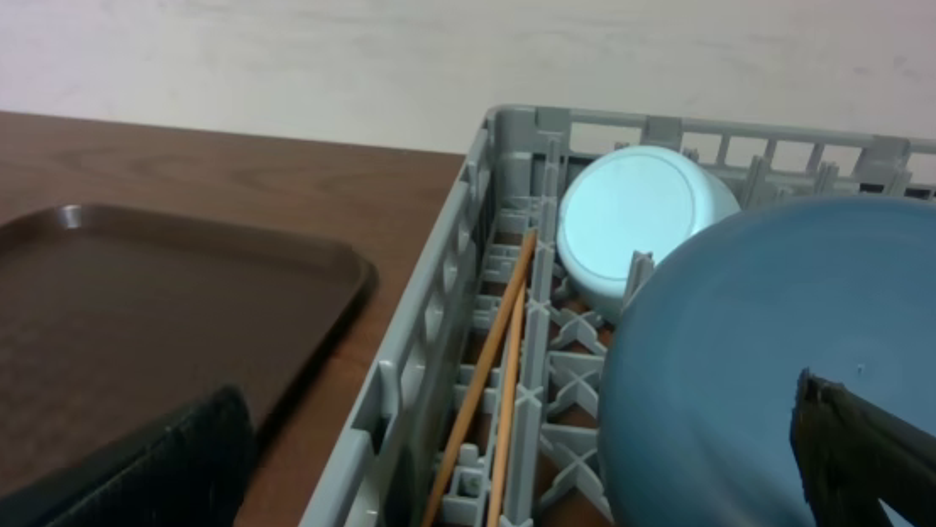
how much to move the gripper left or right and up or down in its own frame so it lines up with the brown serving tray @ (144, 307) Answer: 250mm to the left, then 132mm down
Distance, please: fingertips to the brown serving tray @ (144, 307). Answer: 371mm
